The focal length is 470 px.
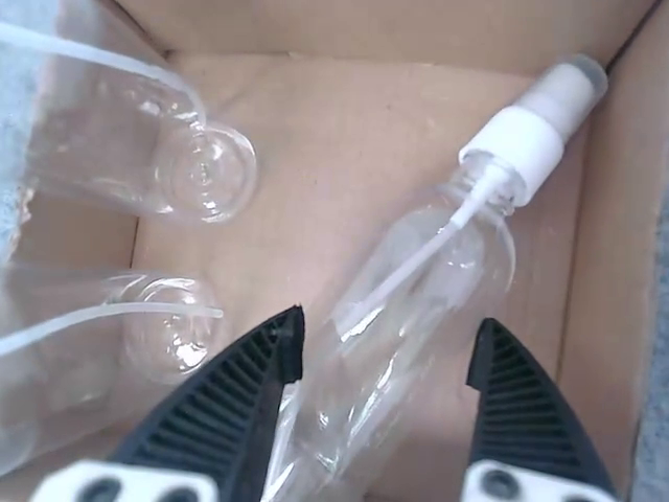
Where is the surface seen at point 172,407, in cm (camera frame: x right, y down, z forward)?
(-3.4, 3.1, 9.4)

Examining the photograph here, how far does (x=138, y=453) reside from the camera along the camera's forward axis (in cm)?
8.4

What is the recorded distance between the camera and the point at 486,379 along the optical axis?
0.106m

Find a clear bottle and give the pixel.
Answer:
(419, 282)

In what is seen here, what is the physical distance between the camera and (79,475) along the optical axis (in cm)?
7.5

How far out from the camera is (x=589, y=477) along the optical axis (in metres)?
0.079

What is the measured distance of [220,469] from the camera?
0.275 ft

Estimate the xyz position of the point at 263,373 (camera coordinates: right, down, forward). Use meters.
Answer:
(-0.018, 0.028, 0.107)

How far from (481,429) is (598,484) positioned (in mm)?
21

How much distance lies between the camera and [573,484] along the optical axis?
0.076m

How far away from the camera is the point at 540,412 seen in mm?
94

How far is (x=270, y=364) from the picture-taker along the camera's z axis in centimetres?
11.1

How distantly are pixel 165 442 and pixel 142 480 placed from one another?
1.2 cm
